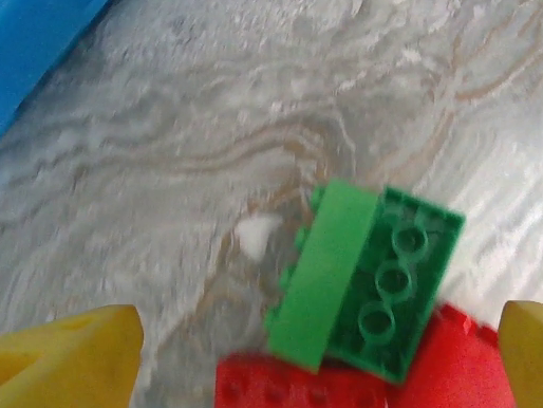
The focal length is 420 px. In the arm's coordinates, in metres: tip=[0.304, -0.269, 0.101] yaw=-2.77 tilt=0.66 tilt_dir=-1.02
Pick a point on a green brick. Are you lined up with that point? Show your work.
Green brick: pixel (375, 282)
Going straight down, the gripper lands at: (337, 302)
Offset right in the image ~ 0.013 m
Offset up in the image ~ 0.006 m
Image right, in the arm's axes = (cos(yaw), sin(yaw)) = (cos(-2.77), sin(-2.77)) = (-0.932, -0.363)
Image up, in the arm's axes = (-sin(yaw), cos(yaw)) = (0.363, -0.932)
Move = offset right * image right + offset up * image up = 0.013 * (-0.932, -0.363) + 0.006 * (0.363, -0.932) = (-0.010, -0.010) m
New position = tip + move = (0.304, -0.269) + (-0.010, -0.010) = (0.294, -0.279) m
Distance to move = sqrt((-0.010)**2 + (-0.010)**2) = 0.014 m
Lined up (within 0.02 m)? 0.014 < 0.02, so yes
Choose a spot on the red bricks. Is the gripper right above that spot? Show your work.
Red bricks: pixel (285, 394)
Going straight down, the gripper lands at: (337, 302)
Offset right in the image ~ -0.021 m
Offset up in the image ~ -0.034 m
Image right, in the arm's axes = (cos(yaw), sin(yaw)) = (cos(-2.77), sin(-2.77)) = (-0.932, -0.363)
Image up, in the arm's axes = (-sin(yaw), cos(yaw)) = (0.363, -0.932)
Move = offset right * image right + offset up * image up = -0.021 * (-0.932, -0.363) + (-0.034) * (0.363, -0.932) = (0.007, 0.039) m
New position = tip + move = (0.304, -0.269) + (0.007, 0.039) = (0.311, -0.230) m
Distance to move = sqrt(0.007**2 + 0.039**2) = 0.040 m
Lined up (within 0.02 m)? 0.040 >= 0.02, so no
